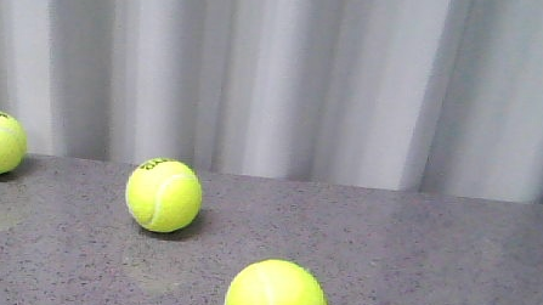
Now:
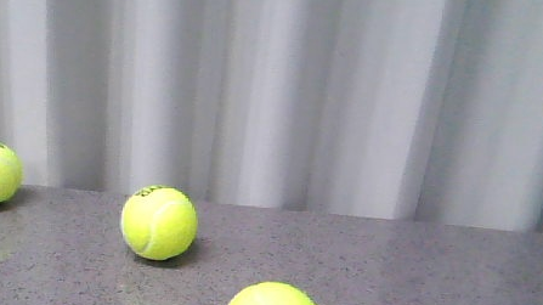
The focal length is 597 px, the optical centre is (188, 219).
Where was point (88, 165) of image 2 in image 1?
[92, 135]
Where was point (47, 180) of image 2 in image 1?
[52, 149]
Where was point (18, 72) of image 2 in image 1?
[22, 39]
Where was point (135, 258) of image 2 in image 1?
[140, 230]
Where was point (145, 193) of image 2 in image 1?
[149, 166]
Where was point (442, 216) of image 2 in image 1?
[447, 188]
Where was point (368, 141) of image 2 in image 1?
[375, 112]
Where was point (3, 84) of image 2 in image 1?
[6, 52]
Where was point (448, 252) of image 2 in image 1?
[452, 224]
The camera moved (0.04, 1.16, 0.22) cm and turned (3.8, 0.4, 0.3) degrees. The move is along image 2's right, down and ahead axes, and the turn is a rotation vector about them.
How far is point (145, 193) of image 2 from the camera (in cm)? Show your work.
Same point in image 1: (149, 166)
Lens distortion: small
With the camera's turn undone = (149, 166) rotated by (-3.8, -0.4, -0.3) degrees = (145, 206)
Disparity in y = 206 − 193 = 13 px
Pixels from centre = 206 − 219 = -13 px
Depth = (focal length × move down − pixels from centre × move ahead) / disparity = (597 × 1.16 − (-13) × 0.22) / 13 = (692.52 − (-2.86)) / 13 = 695.38 / 13 = 53.5 cm
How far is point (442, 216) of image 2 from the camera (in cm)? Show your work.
Same point in image 1: (447, 188)
Lens distortion: small
With the camera's turn undone = (447, 188) rotated by (-3.8, -0.4, -0.3) degrees = (442, 226)
Disparity in y = 226 − 216 = 10 px
Pixels from centre = 226 − 219 = 7 px
Depth = (focal length × move down − pixels from centre × move ahead) / disparity = (597 × 1.16 − 7 × 0.22) / 10 = (692.52 − 1.54) / 10 = 690.98 / 10 = 69.1 cm
